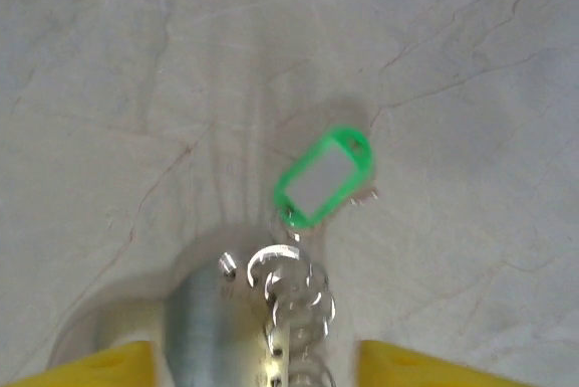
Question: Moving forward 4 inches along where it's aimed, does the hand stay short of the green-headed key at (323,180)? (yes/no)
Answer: no

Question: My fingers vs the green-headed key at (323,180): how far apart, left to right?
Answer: right by 1.1 inches

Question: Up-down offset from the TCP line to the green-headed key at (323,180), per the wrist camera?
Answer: up by 0.7 inches

